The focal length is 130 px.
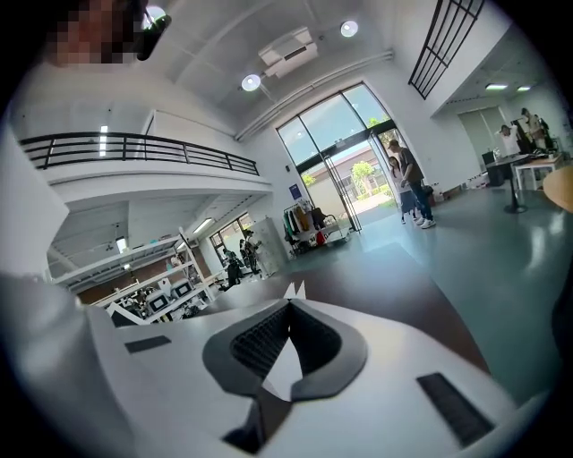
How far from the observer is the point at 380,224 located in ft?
10.411

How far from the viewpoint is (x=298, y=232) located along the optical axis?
12.313 feet

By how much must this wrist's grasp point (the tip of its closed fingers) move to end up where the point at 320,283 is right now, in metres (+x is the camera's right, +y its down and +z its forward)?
(0.141, 0.171, 0.458)

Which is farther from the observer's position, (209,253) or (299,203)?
(209,253)

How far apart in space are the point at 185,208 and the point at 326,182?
3848mm

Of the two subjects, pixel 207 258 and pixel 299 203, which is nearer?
pixel 299 203

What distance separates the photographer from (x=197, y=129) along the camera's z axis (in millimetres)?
2505

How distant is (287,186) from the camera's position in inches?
156.22

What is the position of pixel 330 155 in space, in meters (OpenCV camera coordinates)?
(1.176, -2.265, 3.537)

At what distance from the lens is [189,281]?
1574mm

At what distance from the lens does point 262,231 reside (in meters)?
4.138

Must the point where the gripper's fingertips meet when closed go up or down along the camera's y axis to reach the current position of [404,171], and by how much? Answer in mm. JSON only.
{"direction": "up", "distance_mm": 1076}

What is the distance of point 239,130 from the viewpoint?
12.533 feet

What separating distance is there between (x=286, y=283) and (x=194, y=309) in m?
1.736

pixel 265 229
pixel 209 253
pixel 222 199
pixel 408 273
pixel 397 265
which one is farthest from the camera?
pixel 209 253

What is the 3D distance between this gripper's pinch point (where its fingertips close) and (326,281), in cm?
50.6

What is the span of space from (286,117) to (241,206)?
339.2cm

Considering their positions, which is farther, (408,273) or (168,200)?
(168,200)

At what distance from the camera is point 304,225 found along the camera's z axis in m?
3.641

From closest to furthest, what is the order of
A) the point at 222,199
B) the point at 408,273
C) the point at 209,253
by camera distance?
the point at 408,273 < the point at 222,199 < the point at 209,253

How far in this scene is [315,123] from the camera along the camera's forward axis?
3.448 meters

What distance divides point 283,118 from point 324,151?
175.3cm

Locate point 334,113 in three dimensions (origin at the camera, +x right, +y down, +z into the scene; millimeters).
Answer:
(1324, -3617, 3175)

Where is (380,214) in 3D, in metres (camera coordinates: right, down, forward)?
(2.663, -0.537, 3.519)

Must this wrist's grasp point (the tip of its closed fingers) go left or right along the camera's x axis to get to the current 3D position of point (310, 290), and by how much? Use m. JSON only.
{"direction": "right", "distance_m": 0.091}

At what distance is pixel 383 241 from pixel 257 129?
15.539 ft

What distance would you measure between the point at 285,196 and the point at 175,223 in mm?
3266
